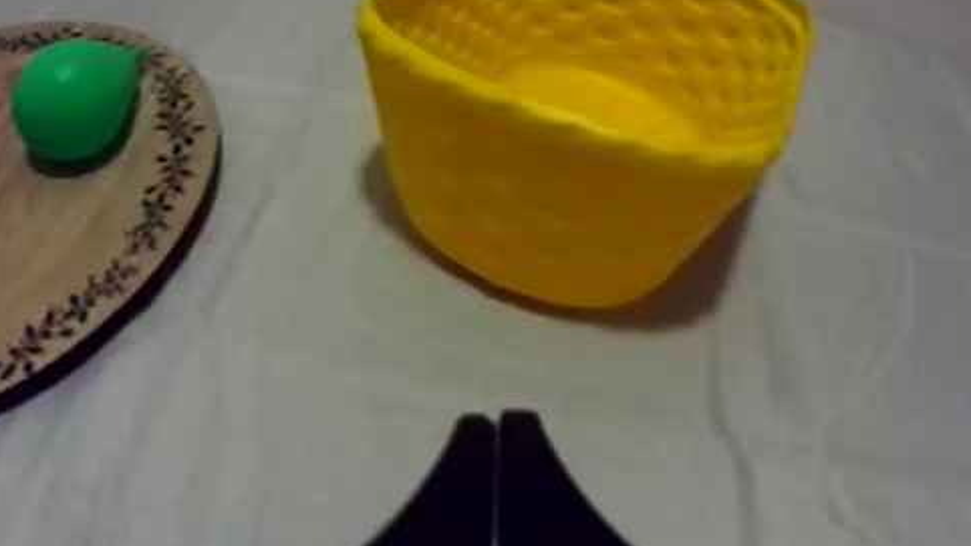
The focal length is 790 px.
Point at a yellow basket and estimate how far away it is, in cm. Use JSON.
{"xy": [587, 51], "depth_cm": 45.7}
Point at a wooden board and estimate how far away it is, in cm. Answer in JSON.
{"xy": [37, 248], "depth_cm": 31.1}
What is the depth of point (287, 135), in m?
0.40
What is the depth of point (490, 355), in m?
0.32
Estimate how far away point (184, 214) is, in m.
0.33
